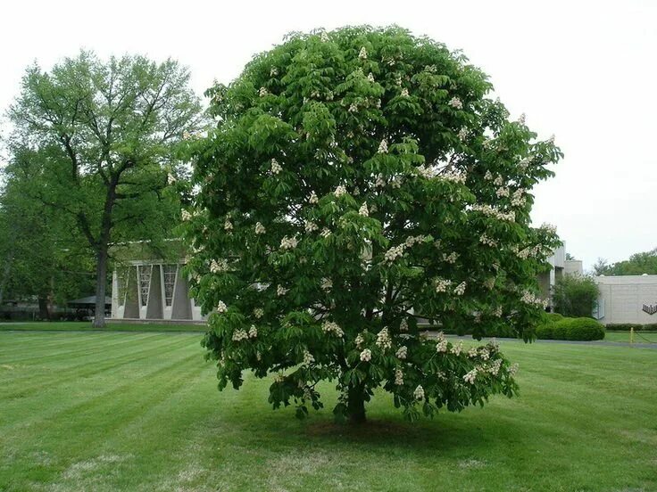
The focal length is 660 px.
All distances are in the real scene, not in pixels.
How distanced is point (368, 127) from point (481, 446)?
4.39m

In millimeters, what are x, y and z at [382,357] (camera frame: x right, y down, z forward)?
(617, 1279, 7527)

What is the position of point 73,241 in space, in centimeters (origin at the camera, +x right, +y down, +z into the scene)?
(-1625, -31, 4203)

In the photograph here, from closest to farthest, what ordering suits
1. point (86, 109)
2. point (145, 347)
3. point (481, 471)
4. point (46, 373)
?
point (481, 471) < point (46, 373) < point (145, 347) < point (86, 109)

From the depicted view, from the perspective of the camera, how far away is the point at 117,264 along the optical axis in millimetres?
44938

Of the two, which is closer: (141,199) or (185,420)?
(185,420)

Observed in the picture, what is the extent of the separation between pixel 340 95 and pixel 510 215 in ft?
8.43

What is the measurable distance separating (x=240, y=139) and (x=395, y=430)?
4698 mm

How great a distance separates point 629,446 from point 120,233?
3797 cm

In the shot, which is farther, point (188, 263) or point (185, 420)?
point (185, 420)

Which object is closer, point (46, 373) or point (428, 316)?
point (428, 316)

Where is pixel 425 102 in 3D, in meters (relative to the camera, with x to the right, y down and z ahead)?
(1.24, -1.84, 8.46)

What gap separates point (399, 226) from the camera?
845 cm

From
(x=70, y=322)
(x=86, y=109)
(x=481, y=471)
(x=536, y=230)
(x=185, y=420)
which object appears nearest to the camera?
(x=481, y=471)

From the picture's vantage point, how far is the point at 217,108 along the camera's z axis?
932cm

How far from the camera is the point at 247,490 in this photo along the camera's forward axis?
6500 millimetres

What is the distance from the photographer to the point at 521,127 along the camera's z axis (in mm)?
8484

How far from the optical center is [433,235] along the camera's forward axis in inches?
324

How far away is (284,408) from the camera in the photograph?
11.4m

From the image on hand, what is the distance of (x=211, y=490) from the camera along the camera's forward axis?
649cm

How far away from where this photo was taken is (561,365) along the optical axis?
60.9ft

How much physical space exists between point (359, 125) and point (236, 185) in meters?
1.74

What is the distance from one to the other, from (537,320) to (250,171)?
4.15 m
